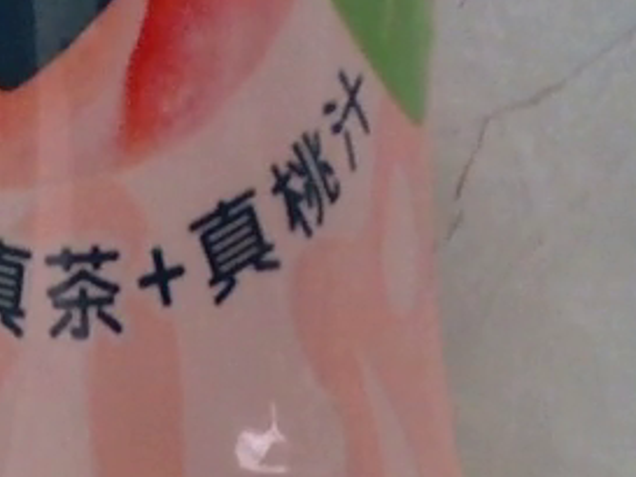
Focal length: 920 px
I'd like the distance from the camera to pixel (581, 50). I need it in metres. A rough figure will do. 0.12 metres
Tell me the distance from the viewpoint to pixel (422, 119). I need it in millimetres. 122 millimetres
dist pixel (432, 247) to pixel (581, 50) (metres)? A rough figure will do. 0.03 metres
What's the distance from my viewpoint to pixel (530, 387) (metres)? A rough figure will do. 0.12 metres
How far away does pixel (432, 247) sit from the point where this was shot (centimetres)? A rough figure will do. 12 centimetres
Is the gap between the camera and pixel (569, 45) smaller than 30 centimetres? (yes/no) yes
